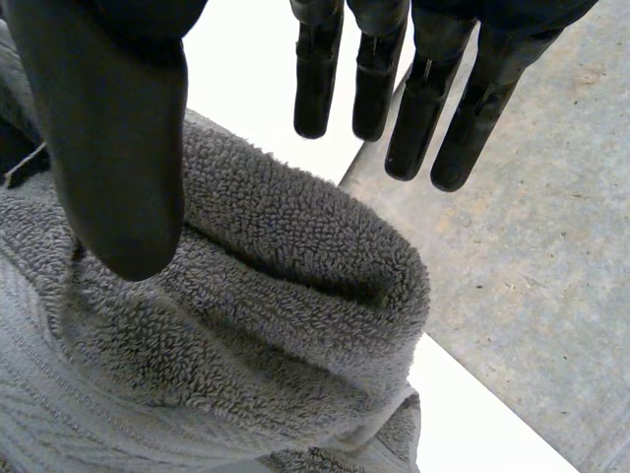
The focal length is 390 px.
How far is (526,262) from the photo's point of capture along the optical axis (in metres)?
0.497

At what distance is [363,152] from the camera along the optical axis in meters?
0.787

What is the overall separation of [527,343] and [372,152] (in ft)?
1.459

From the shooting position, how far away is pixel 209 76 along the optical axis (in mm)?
574

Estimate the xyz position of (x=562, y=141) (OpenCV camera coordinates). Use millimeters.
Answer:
(333, -122, 510)

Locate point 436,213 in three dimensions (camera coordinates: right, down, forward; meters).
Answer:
(0.200, -0.032, 0.620)

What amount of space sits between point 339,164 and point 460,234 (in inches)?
11.34

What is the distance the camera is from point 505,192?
54.6cm

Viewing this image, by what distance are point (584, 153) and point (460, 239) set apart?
0.189m

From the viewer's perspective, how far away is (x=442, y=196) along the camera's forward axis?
62.1 cm

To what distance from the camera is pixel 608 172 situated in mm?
460

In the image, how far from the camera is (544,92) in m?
0.547

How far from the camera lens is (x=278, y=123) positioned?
2.183 ft

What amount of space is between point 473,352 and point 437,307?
0.081 meters

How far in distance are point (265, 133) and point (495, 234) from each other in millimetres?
396

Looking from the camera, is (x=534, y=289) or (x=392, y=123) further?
(x=392, y=123)

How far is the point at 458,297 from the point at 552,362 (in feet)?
0.459

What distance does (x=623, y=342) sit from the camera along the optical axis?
40.3cm

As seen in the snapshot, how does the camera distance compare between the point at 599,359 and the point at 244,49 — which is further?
the point at 244,49

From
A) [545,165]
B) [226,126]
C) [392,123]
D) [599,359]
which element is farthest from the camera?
[392,123]

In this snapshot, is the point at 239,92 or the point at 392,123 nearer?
the point at 239,92

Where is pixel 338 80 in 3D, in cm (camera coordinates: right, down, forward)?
(4.7, -27.1, 68.7)

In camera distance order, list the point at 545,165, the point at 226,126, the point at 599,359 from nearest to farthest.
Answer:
the point at 599,359 → the point at 545,165 → the point at 226,126
